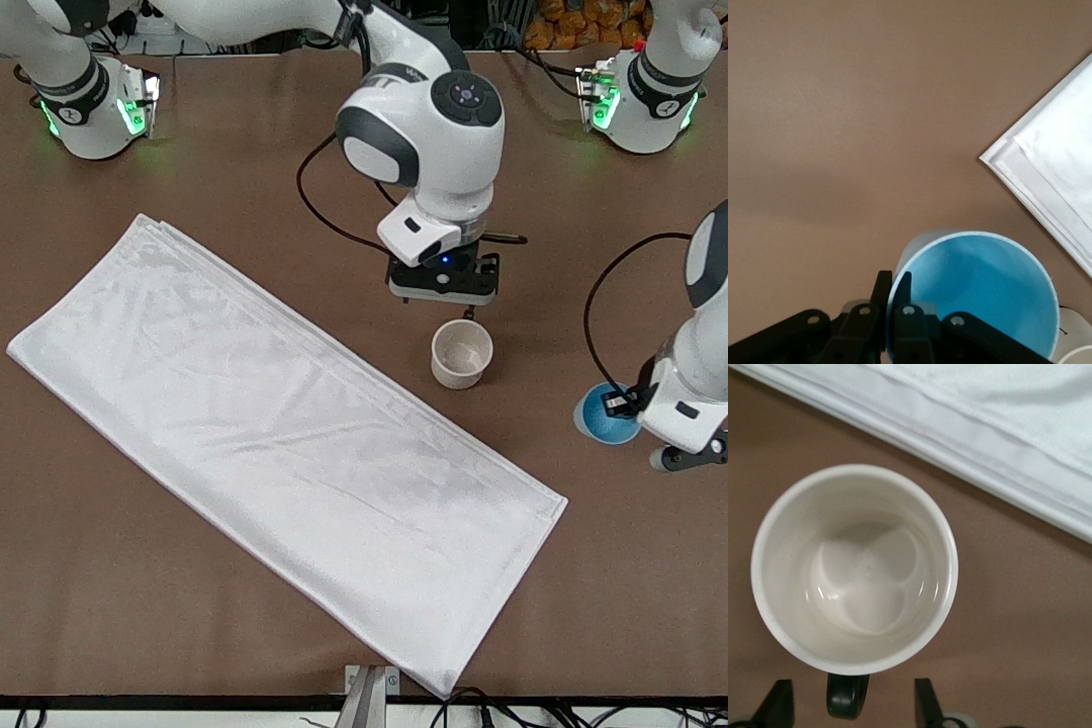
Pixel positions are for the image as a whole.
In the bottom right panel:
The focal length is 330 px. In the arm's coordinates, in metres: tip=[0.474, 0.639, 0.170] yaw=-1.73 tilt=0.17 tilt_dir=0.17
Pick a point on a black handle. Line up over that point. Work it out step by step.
Black handle: at (848, 699)
Spot straight below the gripper: (859, 678)
Offset right in the image ≈ -0.010 m
Offset up in the image ≈ -0.021 m
Image right, in the arm's axes = (cos(yaw), sin(yaw)) = (cos(-1.73), sin(-1.73)) = (-0.159, -0.987)
Image up, in the arm's axes = (-sin(yaw), cos(yaw)) = (0.987, -0.159)
Move = offset right × image right + offset up × image up = -0.010 × (-0.159, -0.987) + (-0.021) × (0.987, -0.159) = (-0.019, 0.013) m
New position = tip + move = (0.474, 0.639) + (-0.019, 0.013) = (0.455, 0.652) m
Length of the move = √((-0.019)² + 0.013²) = 0.023 m
Lined up already (within 0.02 m)? 0.023 ≥ 0.02, so no
